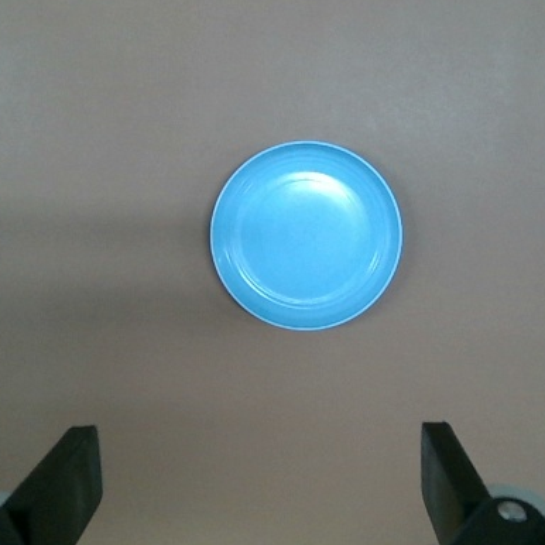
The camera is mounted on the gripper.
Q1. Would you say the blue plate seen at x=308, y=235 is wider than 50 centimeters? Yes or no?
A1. no

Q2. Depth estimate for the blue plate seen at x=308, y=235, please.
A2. Approximately 581 millimeters.

